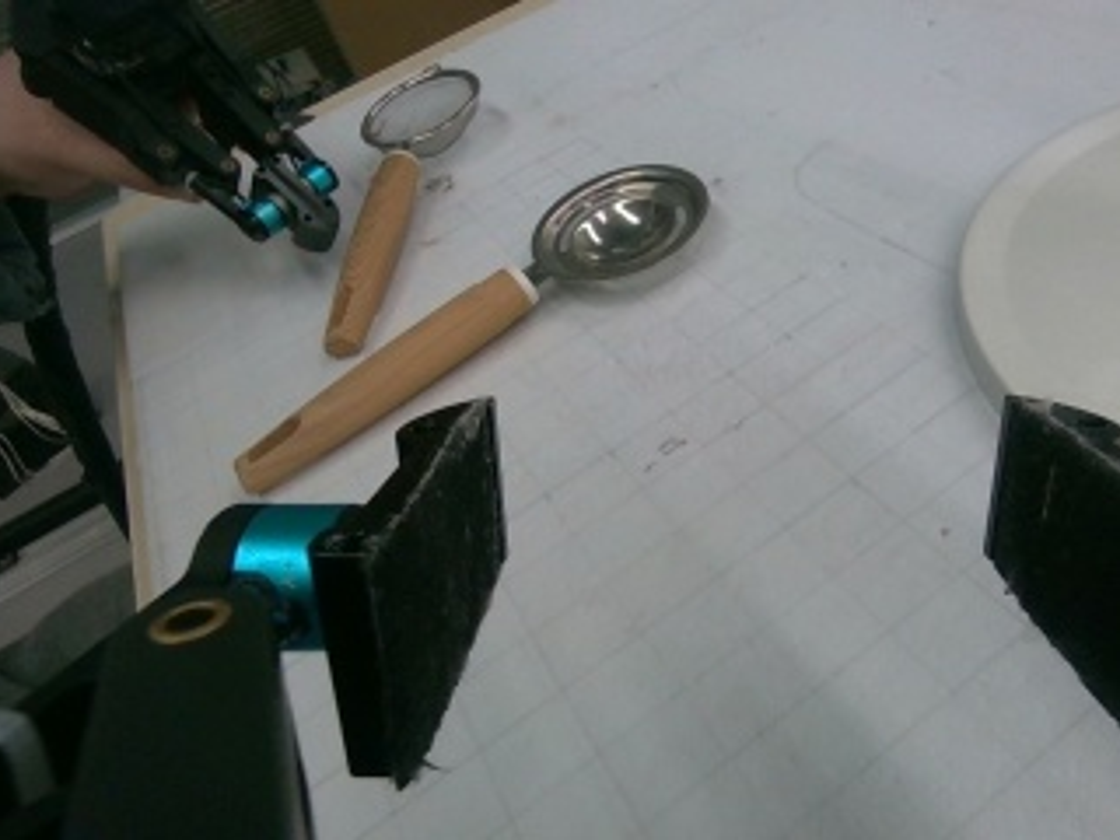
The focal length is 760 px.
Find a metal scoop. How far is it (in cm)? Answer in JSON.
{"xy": [624, 218], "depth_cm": 30.8}
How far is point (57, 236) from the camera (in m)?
2.18
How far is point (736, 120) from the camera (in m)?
0.36
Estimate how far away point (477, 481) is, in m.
0.10
